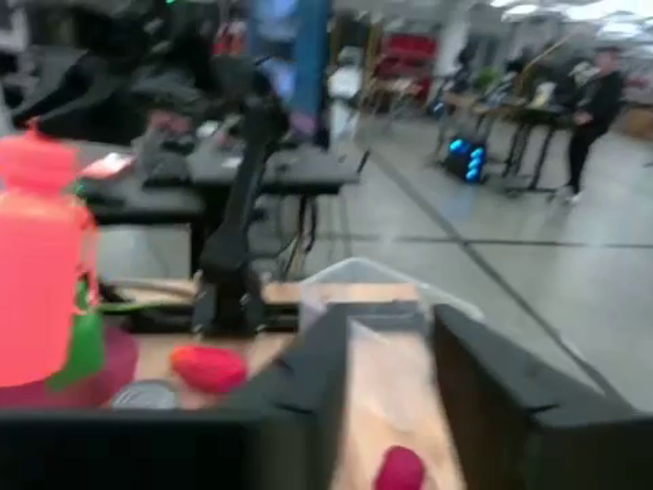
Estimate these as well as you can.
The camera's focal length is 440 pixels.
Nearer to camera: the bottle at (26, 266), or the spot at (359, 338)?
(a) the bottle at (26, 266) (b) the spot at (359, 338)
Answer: a
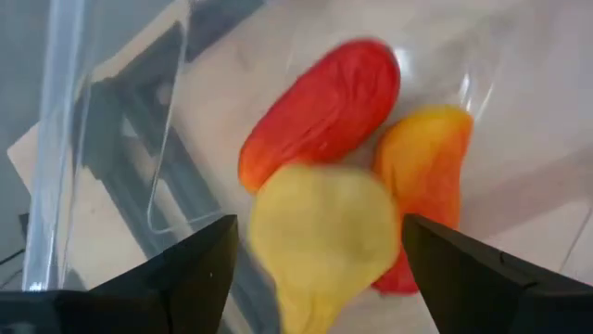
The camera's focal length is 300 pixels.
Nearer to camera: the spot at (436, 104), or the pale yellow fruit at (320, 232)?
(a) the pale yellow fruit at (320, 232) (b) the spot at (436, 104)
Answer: a
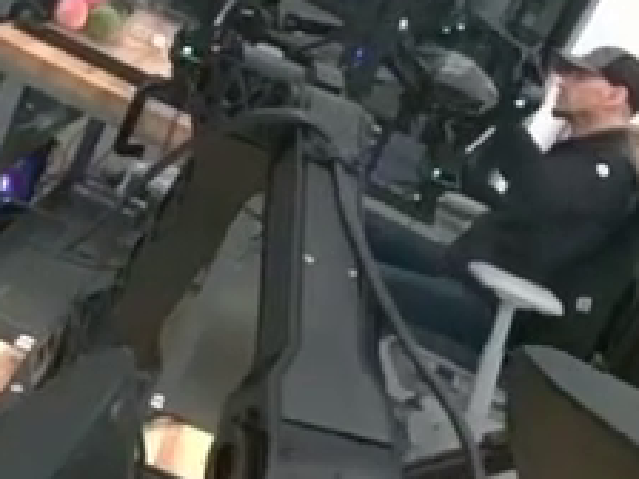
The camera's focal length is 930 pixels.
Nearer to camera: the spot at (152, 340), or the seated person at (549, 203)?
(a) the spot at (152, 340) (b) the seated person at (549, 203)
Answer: a
